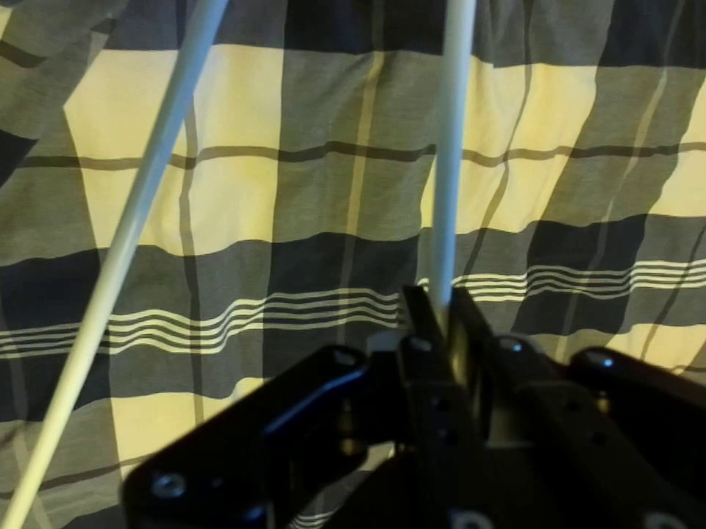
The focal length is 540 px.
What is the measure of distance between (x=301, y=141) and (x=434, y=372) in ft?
1.095

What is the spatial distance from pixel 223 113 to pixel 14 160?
0.139 m

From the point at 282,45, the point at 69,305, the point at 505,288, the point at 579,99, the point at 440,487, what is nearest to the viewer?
the point at 440,487

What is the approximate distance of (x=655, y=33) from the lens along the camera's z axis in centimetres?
47.8

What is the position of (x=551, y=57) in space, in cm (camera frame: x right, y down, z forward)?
(16.4, -17.2, 45.5)

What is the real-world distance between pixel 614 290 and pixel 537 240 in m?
0.148

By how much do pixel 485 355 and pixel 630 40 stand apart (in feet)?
1.499

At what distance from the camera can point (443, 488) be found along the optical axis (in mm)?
75

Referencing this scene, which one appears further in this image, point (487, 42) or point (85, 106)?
point (487, 42)

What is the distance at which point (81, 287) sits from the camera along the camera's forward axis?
0.422m

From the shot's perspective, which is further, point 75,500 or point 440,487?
point 75,500

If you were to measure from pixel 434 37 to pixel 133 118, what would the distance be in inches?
9.00

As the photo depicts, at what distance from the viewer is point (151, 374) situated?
479mm

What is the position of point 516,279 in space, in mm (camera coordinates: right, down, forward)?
(176, 16, 589)

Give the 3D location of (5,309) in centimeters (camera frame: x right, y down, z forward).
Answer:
(-26.9, 3.5, 40.9)

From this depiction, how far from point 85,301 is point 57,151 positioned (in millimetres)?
128

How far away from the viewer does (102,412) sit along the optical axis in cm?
48.5

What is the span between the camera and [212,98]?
377 millimetres

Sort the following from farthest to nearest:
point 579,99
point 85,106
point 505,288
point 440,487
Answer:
point 505,288 > point 579,99 > point 85,106 > point 440,487

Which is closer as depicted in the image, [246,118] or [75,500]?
[246,118]

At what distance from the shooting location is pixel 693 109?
545mm

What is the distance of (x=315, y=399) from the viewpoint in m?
0.106

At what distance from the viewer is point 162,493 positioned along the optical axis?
8.1cm
